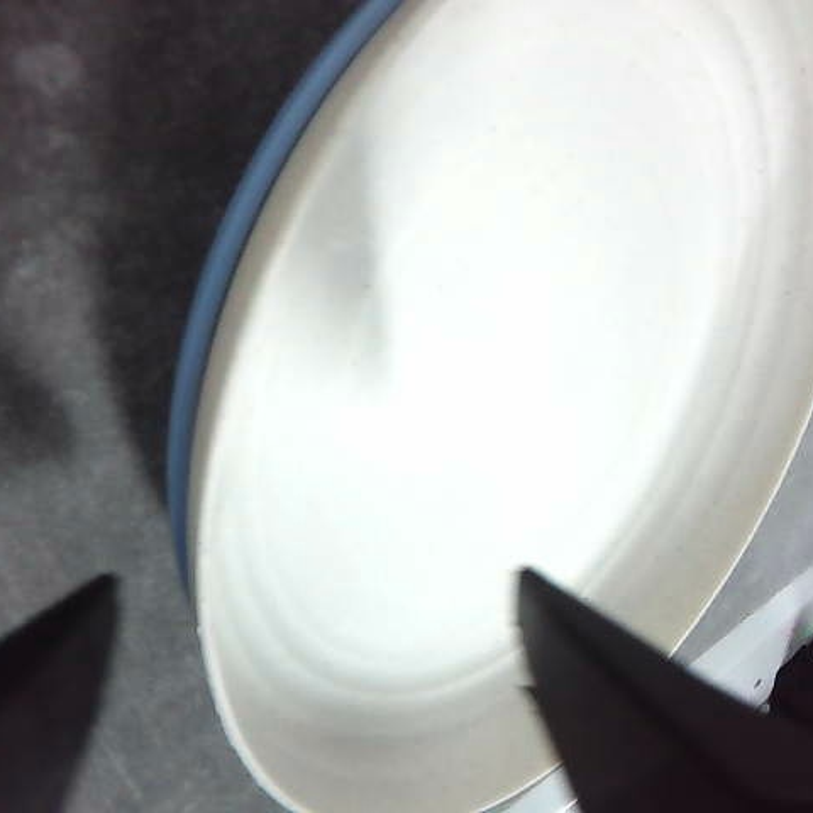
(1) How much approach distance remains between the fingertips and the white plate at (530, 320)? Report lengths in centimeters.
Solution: 7.1 centimeters
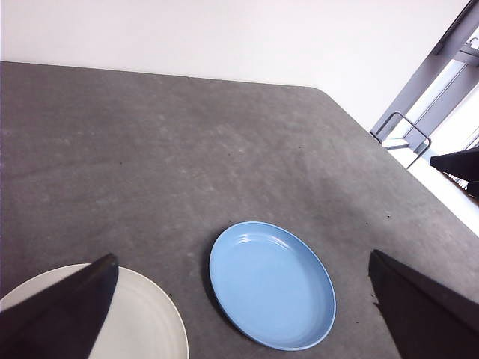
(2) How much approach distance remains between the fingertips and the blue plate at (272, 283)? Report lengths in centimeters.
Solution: 31.0 centimeters
